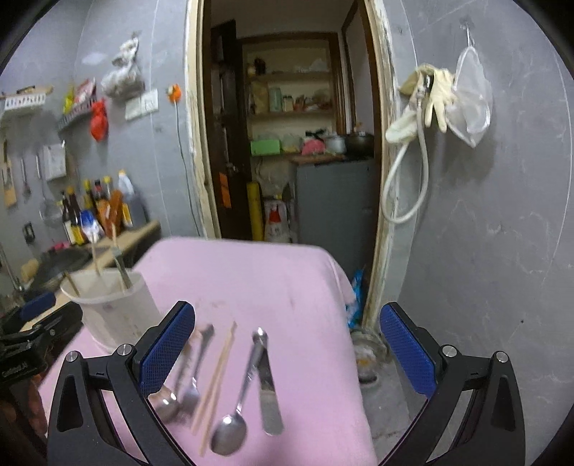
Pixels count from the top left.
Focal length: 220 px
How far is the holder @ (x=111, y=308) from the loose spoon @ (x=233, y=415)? 7.7 in
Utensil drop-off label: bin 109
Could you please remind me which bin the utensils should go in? The utensils should go in bin 109.
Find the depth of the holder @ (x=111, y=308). 7.9 in
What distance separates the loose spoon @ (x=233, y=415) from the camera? 7.2 in
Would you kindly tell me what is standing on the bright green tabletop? The tabletop is actually pale pink.
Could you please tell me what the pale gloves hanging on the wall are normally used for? They are normally worn to protect the hands during chores such as washing up.
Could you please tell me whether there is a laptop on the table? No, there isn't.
